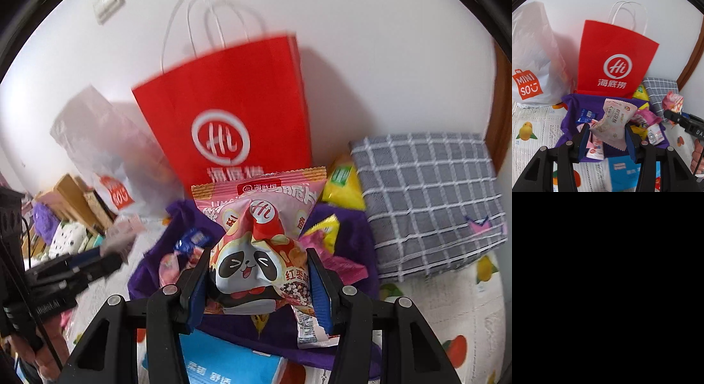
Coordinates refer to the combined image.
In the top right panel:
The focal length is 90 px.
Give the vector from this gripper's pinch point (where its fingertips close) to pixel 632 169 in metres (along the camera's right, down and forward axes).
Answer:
(0.057, 0.113, 0.017)

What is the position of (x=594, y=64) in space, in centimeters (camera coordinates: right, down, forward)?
(-3.6, -8.7, 23.5)

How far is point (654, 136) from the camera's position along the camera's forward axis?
25.0cm

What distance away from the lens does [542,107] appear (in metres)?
0.255

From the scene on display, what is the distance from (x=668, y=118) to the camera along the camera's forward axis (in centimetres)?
14.8

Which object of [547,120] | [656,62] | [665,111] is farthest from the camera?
[656,62]

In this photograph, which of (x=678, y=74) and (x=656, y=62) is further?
(x=678, y=74)

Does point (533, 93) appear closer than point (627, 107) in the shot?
No

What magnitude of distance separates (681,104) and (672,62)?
16.62 inches

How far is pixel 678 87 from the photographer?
54.8cm

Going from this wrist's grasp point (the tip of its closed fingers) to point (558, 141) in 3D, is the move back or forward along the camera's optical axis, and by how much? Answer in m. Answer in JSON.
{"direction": "forward", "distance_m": 0.042}

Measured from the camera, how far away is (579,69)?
0.780 ft

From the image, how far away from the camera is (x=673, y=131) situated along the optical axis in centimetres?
33.0

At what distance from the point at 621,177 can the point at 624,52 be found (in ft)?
0.984

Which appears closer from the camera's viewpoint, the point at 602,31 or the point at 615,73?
the point at 602,31

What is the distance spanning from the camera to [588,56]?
215 millimetres

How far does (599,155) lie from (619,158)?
0.045m

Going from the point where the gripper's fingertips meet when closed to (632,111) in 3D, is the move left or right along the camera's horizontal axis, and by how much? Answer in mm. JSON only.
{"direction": "right", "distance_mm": 38}

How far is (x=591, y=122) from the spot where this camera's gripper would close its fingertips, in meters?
0.137

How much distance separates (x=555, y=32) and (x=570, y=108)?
0.271 meters

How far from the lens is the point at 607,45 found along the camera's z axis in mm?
202

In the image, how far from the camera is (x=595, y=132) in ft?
0.342

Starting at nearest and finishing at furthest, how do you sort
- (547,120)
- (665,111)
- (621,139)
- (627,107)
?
(621,139), (627,107), (665,111), (547,120)

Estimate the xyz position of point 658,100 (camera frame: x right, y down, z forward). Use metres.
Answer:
(0.236, 0.020, 0.379)

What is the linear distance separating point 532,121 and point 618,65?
0.319 metres

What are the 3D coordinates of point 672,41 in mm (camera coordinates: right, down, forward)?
(334, -291, 322)

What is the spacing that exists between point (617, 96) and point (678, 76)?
540 millimetres
